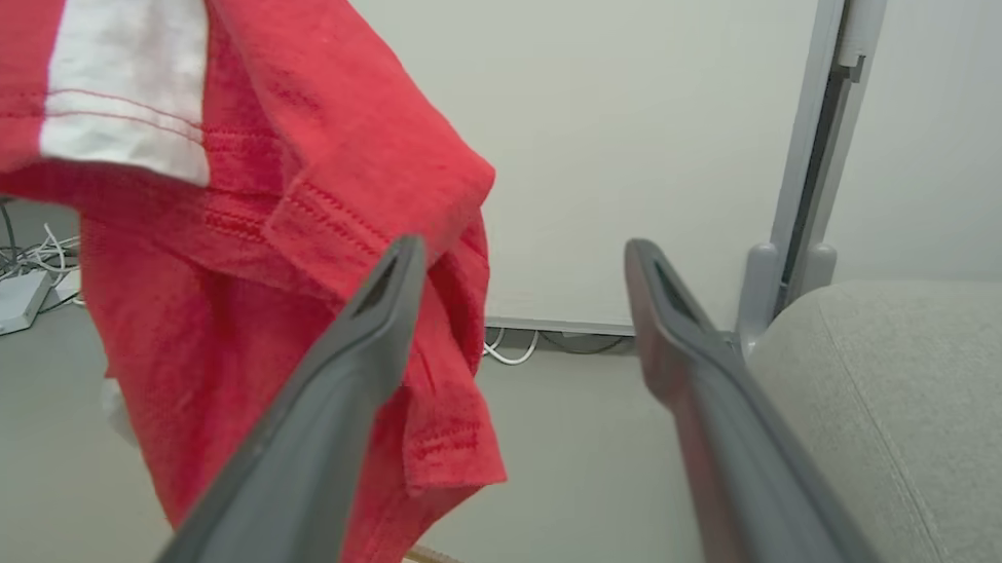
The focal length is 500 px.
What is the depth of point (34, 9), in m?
0.112
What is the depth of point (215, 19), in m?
0.134
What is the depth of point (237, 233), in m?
0.138
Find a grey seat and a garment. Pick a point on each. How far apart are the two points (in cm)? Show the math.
Grey seat: at (982, 401), depth ≈ 29.6 cm
Garment: at (201, 108), depth ≈ 13.8 cm
Difference in the image plane ≈ 39.3 cm
Depth difference = 29.6 − 13.8 = 15.8 cm
Straight-line distance = √(difference in the image plane² + depth difference²) = √(39.3² + 15.8²) = 42.4 cm
